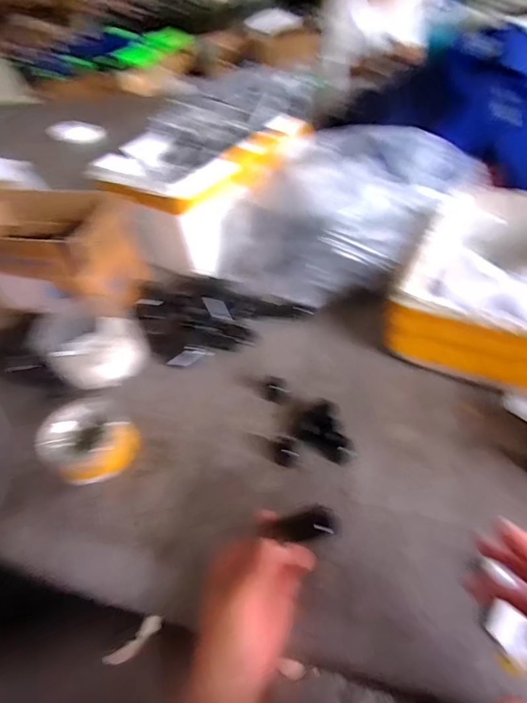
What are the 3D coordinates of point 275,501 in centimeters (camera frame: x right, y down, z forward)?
(1.2, 15.8, 41.3)

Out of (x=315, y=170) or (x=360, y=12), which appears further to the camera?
(x=360, y=12)

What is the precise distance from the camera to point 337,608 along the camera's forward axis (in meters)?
0.347

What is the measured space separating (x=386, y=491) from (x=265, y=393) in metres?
0.180

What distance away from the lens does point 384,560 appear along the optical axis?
1.203 ft

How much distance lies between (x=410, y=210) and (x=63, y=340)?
0.519 m

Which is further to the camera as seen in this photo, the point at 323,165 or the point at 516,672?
the point at 323,165

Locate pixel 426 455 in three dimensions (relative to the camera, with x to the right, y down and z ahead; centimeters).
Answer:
(17.5, 11.1, 41.9)

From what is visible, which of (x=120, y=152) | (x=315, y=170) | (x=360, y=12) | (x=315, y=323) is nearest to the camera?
(x=315, y=170)

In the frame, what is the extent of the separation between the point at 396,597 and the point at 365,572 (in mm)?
32

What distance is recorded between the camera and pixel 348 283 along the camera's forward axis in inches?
21.34

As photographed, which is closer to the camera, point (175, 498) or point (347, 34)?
point (175, 498)

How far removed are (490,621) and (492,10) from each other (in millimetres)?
1312

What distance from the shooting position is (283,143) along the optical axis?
62.2 centimetres

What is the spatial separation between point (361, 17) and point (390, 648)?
181.0 cm

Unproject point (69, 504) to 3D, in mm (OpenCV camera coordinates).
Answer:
(-213, 167, 428)

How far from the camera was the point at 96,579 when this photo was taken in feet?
1.251

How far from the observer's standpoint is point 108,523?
415 mm

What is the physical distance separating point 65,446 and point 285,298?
0.342 metres

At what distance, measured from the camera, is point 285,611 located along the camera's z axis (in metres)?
0.325

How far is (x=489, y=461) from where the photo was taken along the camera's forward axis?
0.399 m

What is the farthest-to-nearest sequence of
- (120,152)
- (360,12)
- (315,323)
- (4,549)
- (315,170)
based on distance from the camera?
1. (360,12)
2. (120,152)
3. (315,323)
4. (315,170)
5. (4,549)

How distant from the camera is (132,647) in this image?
0.812 metres
